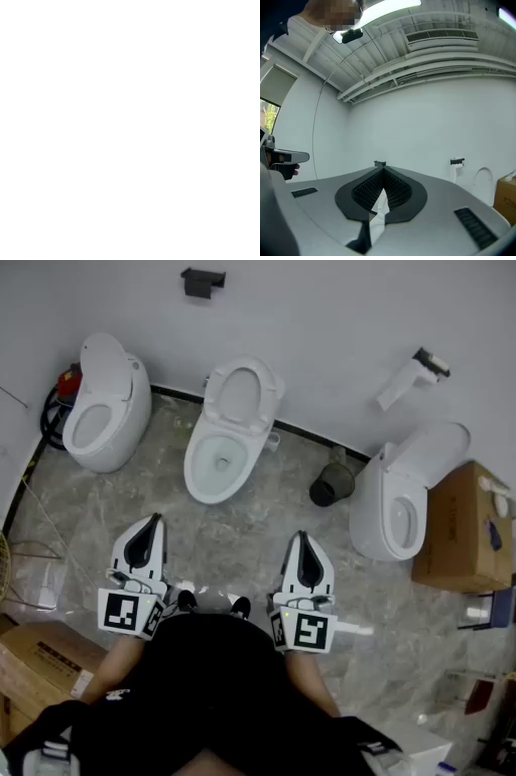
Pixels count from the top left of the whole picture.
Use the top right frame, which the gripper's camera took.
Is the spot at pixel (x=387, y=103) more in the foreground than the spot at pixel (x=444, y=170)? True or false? False
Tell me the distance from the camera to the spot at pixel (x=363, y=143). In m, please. 1.48
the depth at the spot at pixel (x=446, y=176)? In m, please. 0.75
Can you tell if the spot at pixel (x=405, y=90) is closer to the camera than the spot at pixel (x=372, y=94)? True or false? True
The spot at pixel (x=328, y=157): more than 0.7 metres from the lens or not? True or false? True
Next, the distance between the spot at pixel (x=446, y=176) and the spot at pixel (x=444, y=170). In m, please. 0.09
